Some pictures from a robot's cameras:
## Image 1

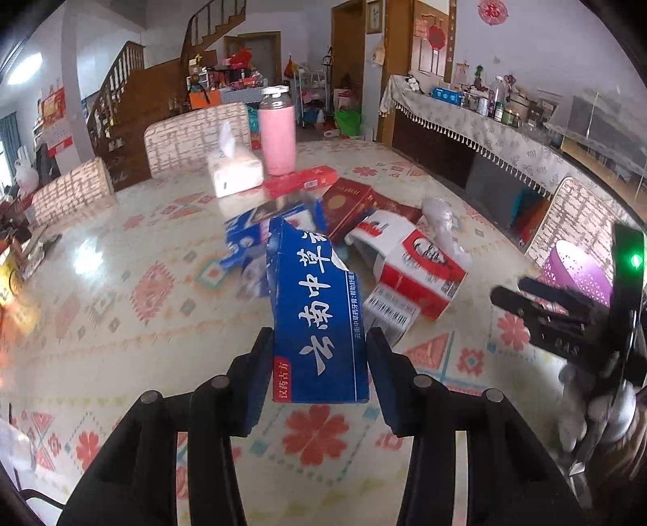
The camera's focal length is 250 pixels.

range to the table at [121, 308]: 9.9 inches
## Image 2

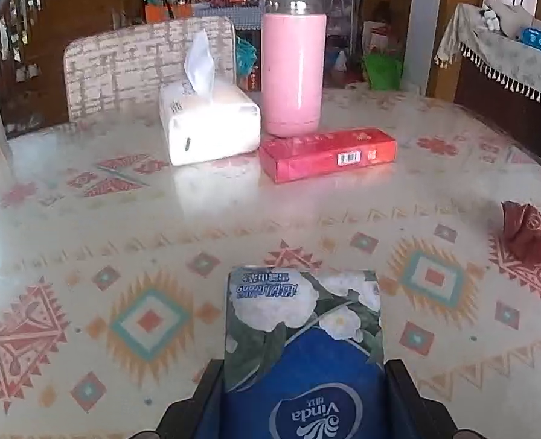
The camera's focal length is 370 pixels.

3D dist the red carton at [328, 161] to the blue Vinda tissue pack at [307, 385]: 10.7 inches
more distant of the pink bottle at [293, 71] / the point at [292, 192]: the pink bottle at [293, 71]
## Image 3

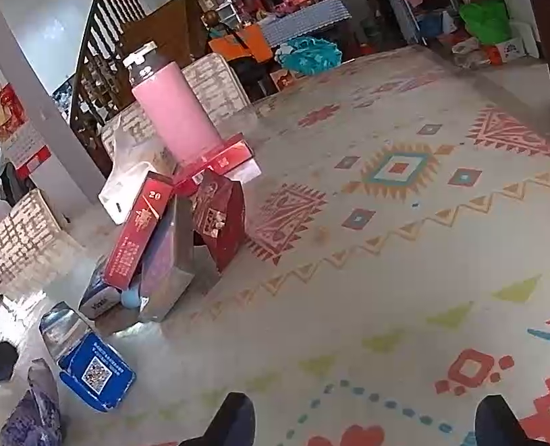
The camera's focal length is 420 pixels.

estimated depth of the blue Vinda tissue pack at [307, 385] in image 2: 3.9 inches
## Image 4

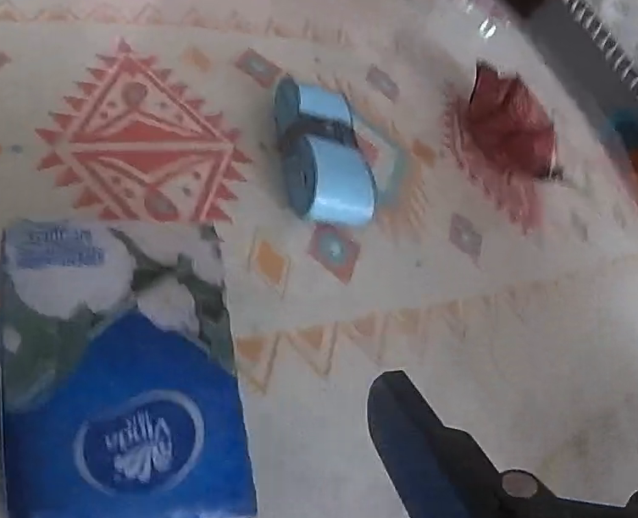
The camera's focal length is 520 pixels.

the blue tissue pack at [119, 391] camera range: 3.9 inches
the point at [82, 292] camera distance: 4.1 inches
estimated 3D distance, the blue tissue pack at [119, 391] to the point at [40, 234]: 1.6 inches
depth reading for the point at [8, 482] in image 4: 3.3 inches
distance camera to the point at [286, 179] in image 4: 7.3 inches
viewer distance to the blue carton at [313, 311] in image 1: 4.9 inches
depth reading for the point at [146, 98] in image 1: 85.3 inches
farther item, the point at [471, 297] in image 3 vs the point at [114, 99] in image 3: the point at [114, 99] in image 3
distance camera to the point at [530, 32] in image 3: 87.7 inches
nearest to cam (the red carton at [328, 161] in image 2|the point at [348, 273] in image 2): the point at [348, 273] in image 2
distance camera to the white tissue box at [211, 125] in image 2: 14.1 inches
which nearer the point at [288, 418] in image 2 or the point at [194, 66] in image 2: the point at [288, 418] in image 2
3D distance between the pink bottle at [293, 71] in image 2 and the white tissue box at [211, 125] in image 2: 4.2 inches
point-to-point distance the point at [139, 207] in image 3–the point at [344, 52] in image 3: 115.4 inches
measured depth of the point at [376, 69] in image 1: 82.5 inches
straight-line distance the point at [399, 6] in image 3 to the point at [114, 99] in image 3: 116.4 inches
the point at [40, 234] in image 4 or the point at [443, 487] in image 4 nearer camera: the point at [443, 487] in image 4
